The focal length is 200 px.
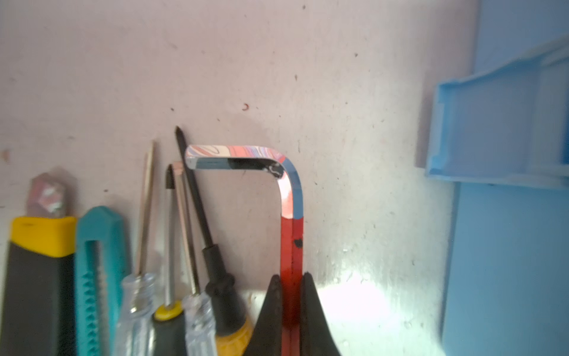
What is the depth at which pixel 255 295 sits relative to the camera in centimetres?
12.0

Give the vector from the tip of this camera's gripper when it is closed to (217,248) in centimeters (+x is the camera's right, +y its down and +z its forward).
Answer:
(-3.8, -1.2, 1.7)

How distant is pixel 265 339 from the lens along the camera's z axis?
0.060 metres

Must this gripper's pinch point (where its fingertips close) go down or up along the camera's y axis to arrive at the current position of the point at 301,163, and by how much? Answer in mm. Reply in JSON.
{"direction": "up", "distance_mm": 57}

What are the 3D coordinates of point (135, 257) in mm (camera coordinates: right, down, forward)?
(-90, 46, 119)

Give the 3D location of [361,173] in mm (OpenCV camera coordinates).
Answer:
(44, -1, 115)

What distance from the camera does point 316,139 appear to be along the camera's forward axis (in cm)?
11.5

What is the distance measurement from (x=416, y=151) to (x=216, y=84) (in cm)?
12.1

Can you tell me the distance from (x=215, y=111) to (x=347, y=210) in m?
0.094

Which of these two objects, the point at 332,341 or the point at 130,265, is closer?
the point at 332,341

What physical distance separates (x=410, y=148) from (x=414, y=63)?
4.4 centimetres

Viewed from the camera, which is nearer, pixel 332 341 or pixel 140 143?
pixel 332 341

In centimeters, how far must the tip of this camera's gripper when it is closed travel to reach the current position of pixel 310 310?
2.6

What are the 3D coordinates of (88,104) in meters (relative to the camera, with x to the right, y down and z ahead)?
(-0.115, -0.038, 0.115)

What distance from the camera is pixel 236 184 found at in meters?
0.117

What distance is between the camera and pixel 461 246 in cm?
10.8

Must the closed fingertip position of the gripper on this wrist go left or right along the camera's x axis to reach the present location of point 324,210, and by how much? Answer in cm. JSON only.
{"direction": "right", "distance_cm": 2.3}

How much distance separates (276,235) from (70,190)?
12.6 cm

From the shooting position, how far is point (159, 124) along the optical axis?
0.379ft

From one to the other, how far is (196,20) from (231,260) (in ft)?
0.432

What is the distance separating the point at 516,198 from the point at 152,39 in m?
0.192

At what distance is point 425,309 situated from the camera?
0.388 feet

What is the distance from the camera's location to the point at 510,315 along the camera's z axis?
0.080 metres

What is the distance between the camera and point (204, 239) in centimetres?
11.2
